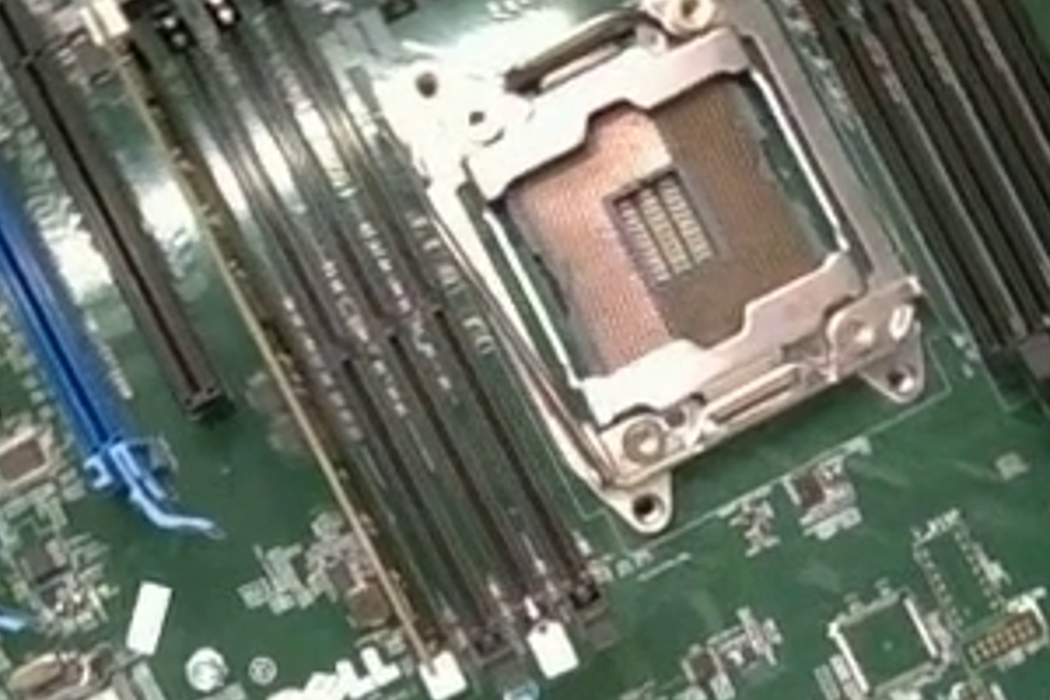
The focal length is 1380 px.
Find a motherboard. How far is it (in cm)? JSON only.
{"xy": [372, 260], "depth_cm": 27.4}
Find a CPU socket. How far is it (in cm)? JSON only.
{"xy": [659, 215], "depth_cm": 27.3}
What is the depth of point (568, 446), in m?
0.274
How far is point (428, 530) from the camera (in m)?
0.273
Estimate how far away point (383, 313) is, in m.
0.274
